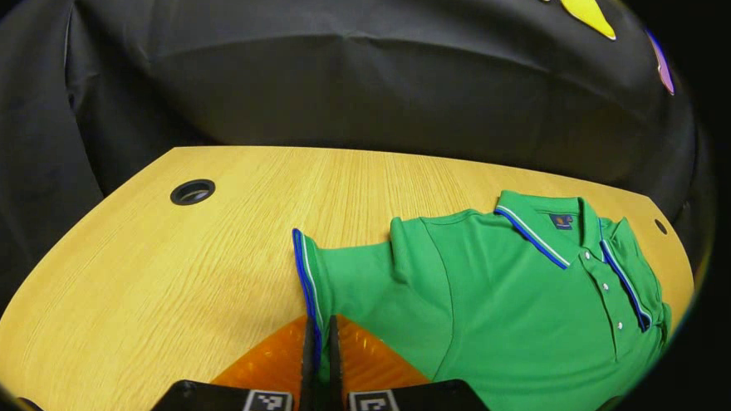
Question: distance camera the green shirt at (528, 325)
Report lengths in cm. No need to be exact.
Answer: 14

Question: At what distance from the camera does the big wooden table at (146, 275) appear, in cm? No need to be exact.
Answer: 14

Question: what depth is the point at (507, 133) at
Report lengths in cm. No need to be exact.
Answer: 34

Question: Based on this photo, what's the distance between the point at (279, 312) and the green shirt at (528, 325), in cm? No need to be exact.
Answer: 17

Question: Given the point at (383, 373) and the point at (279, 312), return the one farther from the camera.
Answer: point at (279, 312)

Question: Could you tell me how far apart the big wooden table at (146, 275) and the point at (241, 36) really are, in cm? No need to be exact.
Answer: 34

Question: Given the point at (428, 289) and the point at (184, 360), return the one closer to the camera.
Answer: point at (184, 360)

